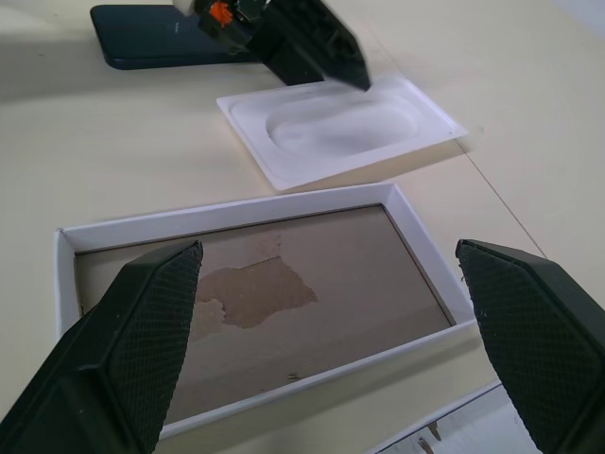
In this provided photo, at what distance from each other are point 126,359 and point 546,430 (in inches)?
2.97

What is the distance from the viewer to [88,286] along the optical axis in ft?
0.555

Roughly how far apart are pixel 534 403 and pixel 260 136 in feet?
0.709

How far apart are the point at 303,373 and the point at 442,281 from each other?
0.095 meters

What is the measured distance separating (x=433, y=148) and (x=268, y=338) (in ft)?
0.640

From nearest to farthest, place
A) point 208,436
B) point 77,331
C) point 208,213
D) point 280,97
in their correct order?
point 77,331 < point 208,436 < point 208,213 < point 280,97

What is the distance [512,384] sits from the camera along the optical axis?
7.7 centimetres

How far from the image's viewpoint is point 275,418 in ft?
0.492

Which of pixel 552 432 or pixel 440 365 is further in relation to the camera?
pixel 440 365

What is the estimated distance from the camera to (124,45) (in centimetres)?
27.8

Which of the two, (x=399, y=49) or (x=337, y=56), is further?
(x=399, y=49)

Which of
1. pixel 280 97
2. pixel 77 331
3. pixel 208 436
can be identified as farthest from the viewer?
pixel 280 97

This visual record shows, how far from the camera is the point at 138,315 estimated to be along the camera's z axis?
65 mm

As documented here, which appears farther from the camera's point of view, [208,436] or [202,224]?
[202,224]

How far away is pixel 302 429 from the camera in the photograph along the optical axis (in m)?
0.149

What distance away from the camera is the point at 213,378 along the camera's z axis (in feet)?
0.510

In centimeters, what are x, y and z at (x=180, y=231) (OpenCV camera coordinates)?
(-6.0, 0.2, 19.2)

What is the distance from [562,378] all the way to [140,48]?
31.6 cm

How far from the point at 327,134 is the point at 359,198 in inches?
2.49

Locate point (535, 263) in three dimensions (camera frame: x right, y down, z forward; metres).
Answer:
(0.049, 0.008, 0.076)

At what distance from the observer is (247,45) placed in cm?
26.4

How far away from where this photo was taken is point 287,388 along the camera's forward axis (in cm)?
15.9

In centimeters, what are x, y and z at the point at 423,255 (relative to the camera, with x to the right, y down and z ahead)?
(7.3, 1.7, 21.5)
